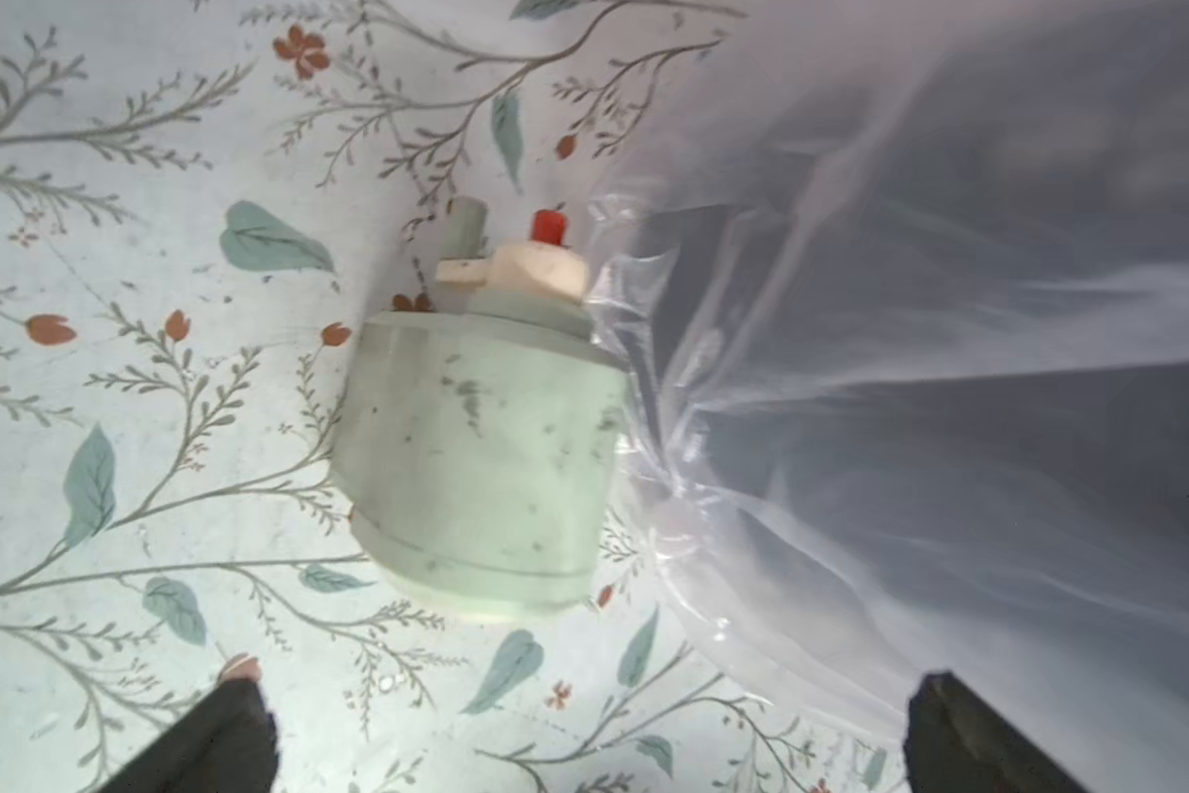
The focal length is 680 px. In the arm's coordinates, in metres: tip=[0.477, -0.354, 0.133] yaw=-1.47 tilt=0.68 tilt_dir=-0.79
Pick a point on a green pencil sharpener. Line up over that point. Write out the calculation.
Green pencil sharpener: at (481, 453)
Where the gripper would land: (473, 575)
Gap right in the picture ≈ 0.004 m
Gap up in the picture ≈ 0.023 m
Picture right, in the arm's axes = (cos(yaw), sin(yaw)) = (cos(-1.47), sin(-1.47)) = (0.101, -0.995)
Picture up, in the arm's axes = (-sin(yaw), cos(yaw)) = (0.995, 0.101)
Move = gap right * picture right + gap up * picture up = 0.004 * (0.101, -0.995) + 0.023 * (0.995, 0.101) = (0.023, -0.002) m
New position = tip + move = (0.477, -0.354) + (0.023, -0.002) = (0.500, -0.356) m
Length of the move = sqrt(0.023^2 + (-0.002)^2) = 0.023 m
Lined up already (within 0.02 m)? 0.023 >= 0.02, so no
